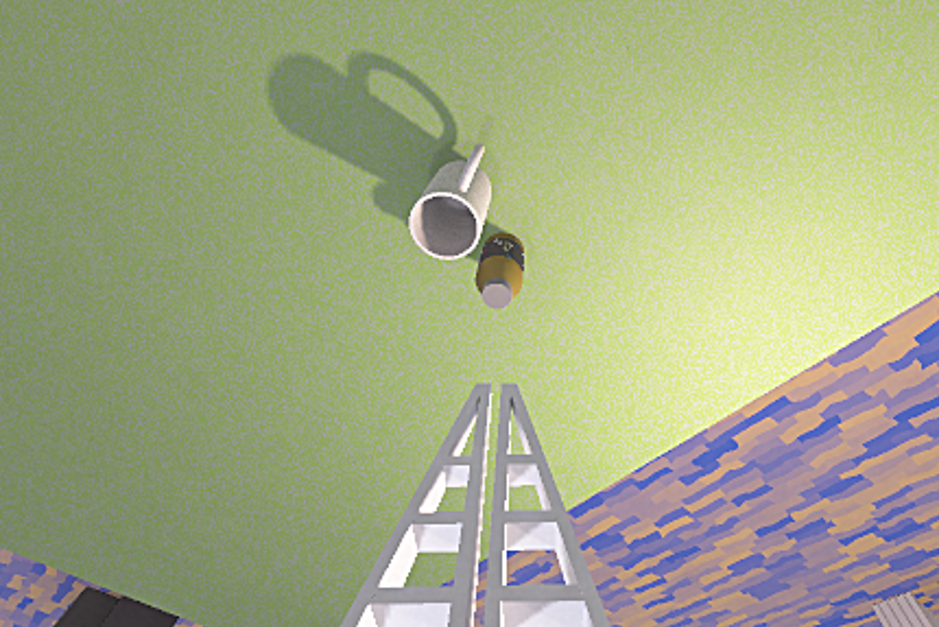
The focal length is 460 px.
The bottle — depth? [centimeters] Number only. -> 47.8
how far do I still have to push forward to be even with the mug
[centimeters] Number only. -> 39.6
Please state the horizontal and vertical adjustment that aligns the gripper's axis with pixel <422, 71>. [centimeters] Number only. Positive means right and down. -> -9.3, -6.5
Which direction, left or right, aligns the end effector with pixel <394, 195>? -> left
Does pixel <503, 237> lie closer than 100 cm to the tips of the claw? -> Yes.
